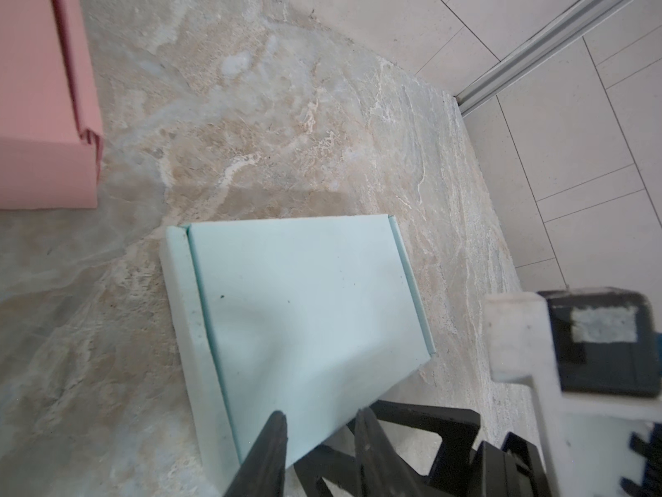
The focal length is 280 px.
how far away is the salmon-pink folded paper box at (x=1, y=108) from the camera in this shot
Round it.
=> Roughly 9 centimeters.
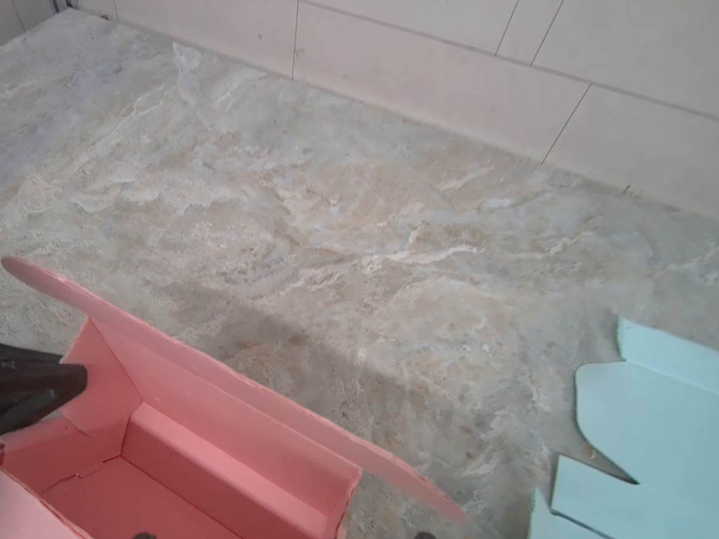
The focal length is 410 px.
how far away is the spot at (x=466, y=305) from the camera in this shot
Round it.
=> Roughly 38 centimeters.
